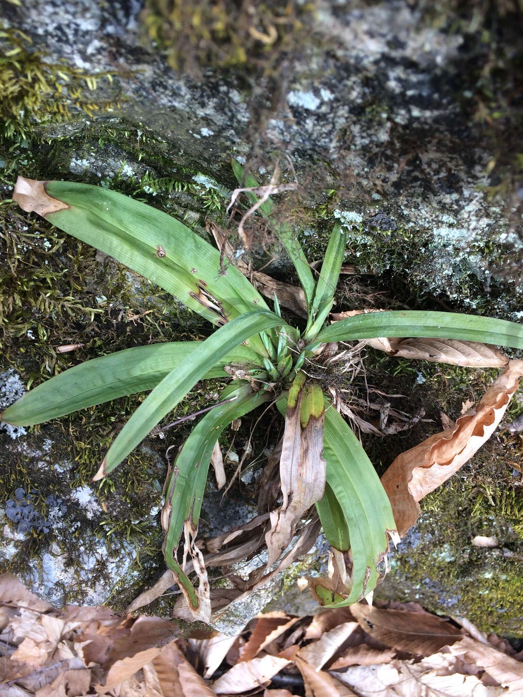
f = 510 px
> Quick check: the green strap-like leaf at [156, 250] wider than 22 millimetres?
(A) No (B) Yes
(B)
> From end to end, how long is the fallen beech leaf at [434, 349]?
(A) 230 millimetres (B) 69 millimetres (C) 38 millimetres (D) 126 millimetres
(D)
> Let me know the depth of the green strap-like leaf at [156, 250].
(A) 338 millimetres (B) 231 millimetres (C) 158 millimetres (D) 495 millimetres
(A)
